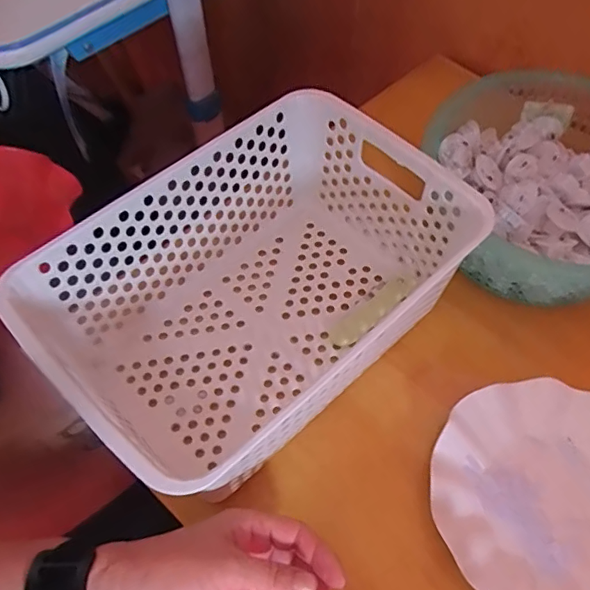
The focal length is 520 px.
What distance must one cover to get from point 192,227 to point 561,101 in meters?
0.381

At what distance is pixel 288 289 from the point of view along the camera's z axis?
49.1cm

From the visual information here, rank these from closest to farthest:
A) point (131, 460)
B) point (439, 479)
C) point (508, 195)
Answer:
1. point (131, 460)
2. point (439, 479)
3. point (508, 195)

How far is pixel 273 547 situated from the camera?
31.1 cm

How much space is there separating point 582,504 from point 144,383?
0.360 metres

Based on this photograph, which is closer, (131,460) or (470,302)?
(131,460)

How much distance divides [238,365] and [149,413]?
0.083 meters

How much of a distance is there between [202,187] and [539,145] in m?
0.336

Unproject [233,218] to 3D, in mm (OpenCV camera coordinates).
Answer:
(-55, -65, 495)

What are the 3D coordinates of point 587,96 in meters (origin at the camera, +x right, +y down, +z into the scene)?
(0.282, -0.186, 0.529)

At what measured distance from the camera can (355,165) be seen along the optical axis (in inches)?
19.02

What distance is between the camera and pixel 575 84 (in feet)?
1.728

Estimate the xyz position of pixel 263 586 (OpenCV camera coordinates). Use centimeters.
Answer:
(-1.8, 16.7, 27.6)

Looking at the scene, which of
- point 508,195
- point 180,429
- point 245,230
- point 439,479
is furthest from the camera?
point 245,230

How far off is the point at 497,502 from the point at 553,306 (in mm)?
191

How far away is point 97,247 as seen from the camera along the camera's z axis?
40.2cm

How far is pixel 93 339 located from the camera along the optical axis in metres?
0.443

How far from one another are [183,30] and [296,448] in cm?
56.7

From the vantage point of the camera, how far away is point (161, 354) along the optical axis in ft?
1.485

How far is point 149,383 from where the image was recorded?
0.436 meters

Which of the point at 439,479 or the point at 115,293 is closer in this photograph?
the point at 439,479

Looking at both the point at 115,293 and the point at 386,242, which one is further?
the point at 386,242

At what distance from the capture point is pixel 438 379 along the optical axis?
43.9 cm
